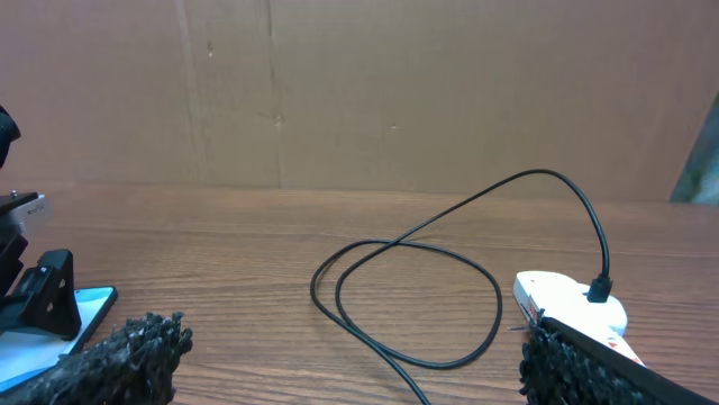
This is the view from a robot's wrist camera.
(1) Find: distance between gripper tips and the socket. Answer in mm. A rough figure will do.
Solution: 261 millimetres.
